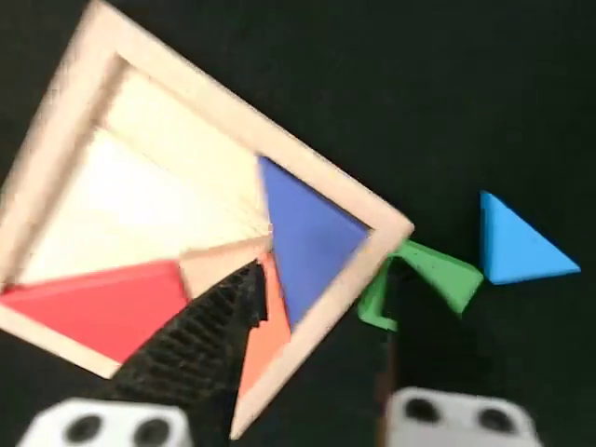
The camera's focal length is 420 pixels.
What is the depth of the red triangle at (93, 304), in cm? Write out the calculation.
Actual size ≈ 3.4 cm
Endpoints: (88, 273), (103, 355)
Apparent size = √((103 − 88)² + (355 − 273)²) = 83 px
Depth = focal length × actual size / apparent size = 420 × 3.4 / 83 = 17.2 cm
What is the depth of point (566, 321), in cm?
18.0
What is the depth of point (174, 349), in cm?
9.3
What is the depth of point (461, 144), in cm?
15.3
